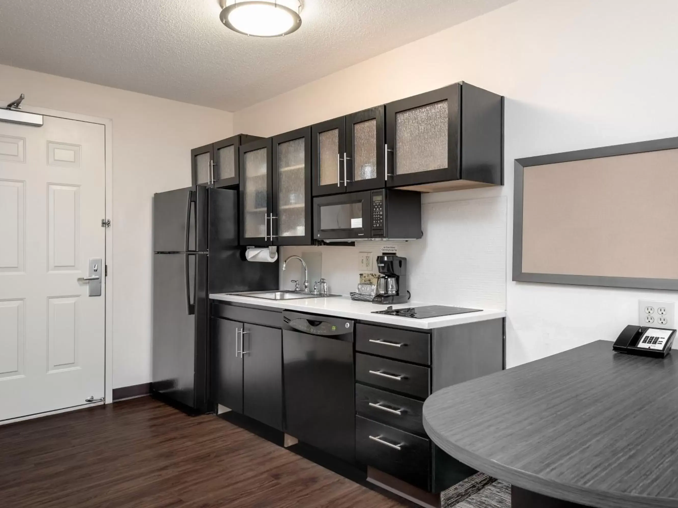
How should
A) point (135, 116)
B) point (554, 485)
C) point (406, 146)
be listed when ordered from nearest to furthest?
point (554, 485)
point (406, 146)
point (135, 116)

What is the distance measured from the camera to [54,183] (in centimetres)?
361

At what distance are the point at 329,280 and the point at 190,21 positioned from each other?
189 cm

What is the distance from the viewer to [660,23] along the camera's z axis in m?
2.09

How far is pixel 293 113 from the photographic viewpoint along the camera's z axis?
13.1 feet

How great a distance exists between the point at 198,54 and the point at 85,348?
2307mm

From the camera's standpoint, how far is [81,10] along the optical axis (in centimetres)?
264

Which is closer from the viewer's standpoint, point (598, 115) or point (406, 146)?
point (598, 115)

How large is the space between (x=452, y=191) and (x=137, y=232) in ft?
8.44

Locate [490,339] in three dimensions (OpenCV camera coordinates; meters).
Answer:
(0.75, 0.43, 2.51)

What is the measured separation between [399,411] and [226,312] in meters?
1.63

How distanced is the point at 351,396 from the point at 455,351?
0.61 metres

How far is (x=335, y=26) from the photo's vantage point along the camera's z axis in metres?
2.86

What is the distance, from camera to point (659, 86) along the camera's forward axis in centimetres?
209

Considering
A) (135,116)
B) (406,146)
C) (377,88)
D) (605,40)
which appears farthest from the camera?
(135,116)

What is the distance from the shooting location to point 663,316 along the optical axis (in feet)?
6.73

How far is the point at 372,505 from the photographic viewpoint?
2361mm

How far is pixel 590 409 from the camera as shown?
118cm

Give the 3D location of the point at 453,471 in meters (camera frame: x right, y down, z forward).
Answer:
(0.52, 0.99, 2.28)

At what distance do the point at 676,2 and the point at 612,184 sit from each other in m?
0.75

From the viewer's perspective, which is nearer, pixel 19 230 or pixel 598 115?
pixel 598 115

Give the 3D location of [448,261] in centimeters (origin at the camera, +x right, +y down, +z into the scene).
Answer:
(63, 4, 287)

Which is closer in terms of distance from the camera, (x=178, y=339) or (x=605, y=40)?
(x=605, y=40)
